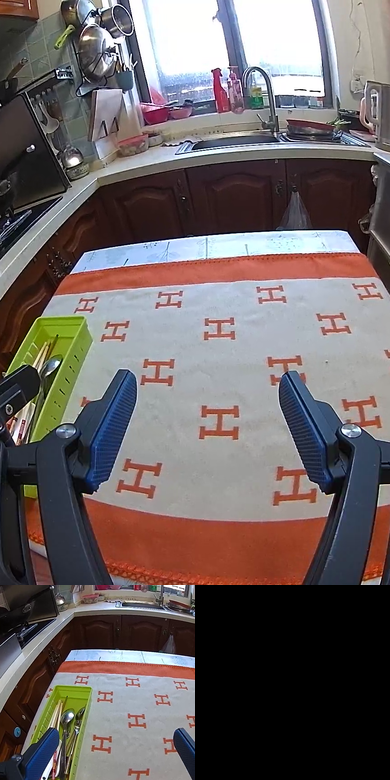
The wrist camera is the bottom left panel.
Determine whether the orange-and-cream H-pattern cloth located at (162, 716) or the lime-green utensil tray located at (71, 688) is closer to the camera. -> The orange-and-cream H-pattern cloth
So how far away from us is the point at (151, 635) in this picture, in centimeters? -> Around 94.2 centimeters
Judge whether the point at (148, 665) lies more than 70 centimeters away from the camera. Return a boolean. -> False
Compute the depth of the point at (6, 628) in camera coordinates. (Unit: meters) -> Around 0.580 meters
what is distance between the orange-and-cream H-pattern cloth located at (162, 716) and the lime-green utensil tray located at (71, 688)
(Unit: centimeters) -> Around 27.1 centimeters
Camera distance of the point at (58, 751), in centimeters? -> Around 28.3 centimeters
